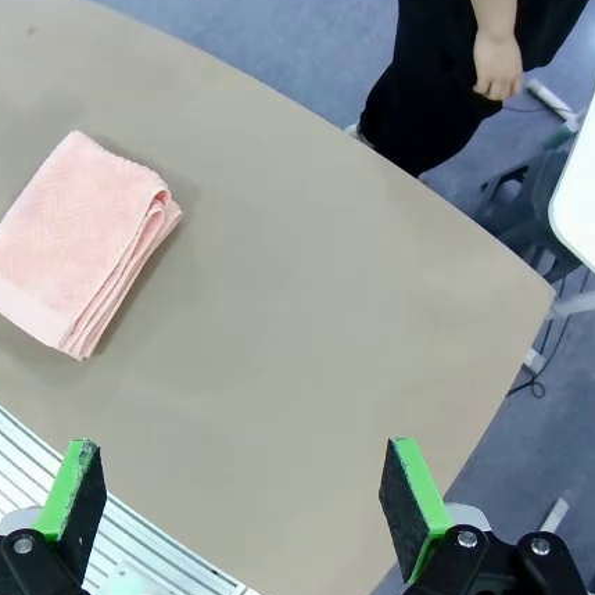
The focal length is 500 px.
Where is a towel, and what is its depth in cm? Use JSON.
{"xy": [58, 266], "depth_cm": 61.8}
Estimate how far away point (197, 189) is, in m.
0.68
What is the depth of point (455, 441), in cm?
63.3
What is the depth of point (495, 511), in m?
1.46
